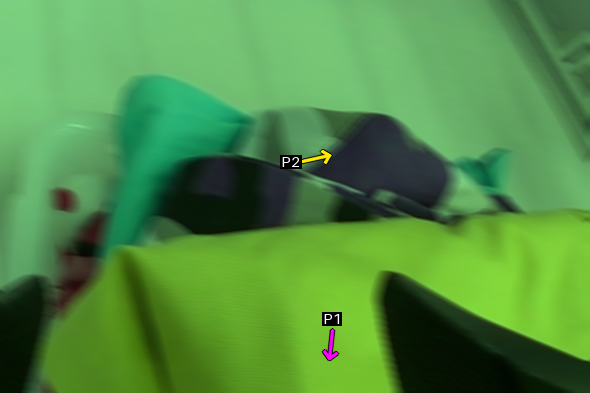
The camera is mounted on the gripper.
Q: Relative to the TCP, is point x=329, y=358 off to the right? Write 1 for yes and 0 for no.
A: 1
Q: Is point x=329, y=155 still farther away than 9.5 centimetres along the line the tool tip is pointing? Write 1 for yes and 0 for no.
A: 1
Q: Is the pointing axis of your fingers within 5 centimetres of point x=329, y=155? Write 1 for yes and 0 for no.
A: 0
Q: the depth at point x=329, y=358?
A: approx. 19.8 centimetres
